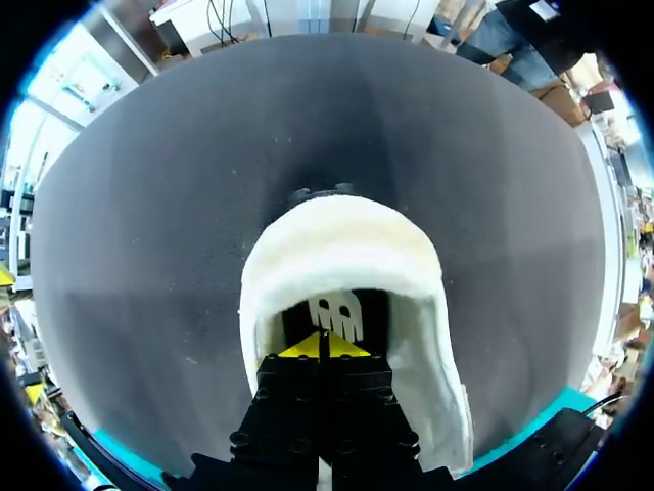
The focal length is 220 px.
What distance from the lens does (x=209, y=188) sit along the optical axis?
15.5cm

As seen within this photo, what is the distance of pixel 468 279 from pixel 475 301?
24mm

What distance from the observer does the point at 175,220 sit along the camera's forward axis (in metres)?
0.153

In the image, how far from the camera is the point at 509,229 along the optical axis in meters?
0.164

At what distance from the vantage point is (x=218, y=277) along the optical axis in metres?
0.154

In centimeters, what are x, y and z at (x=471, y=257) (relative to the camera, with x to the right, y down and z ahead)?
(13.0, 0.6, 16.1)

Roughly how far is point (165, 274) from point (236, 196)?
0.096m

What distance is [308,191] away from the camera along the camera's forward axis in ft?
0.518

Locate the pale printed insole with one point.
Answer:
(338, 311)

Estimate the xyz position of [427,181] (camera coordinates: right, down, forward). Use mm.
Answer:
(86, -58, 162)

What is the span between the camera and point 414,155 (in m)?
0.162

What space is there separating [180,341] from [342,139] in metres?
0.225

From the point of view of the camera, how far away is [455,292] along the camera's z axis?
0.160 m

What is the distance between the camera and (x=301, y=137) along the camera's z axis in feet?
0.522

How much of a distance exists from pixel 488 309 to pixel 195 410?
31.5cm
